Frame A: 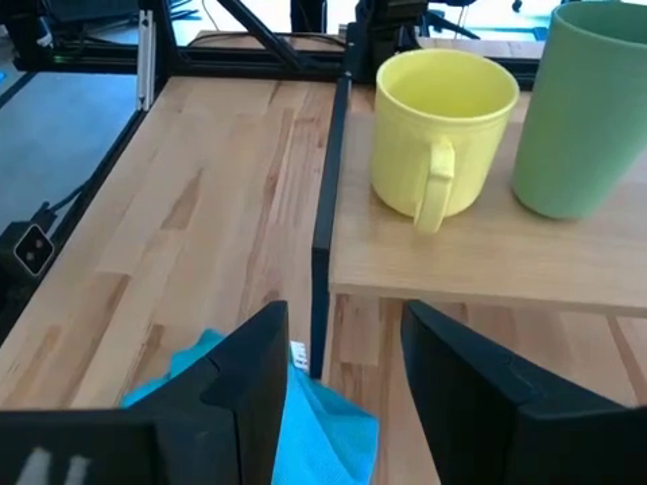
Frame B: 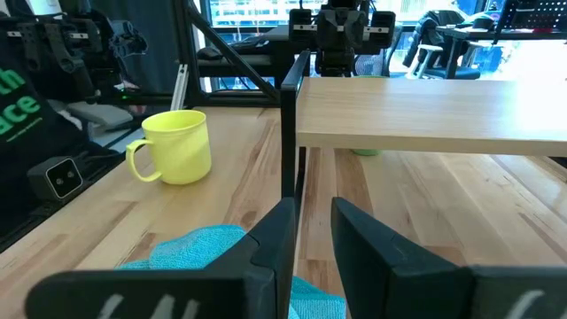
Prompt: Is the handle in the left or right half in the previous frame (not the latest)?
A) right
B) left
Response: A) right

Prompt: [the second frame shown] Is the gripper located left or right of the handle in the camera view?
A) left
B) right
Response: B) right

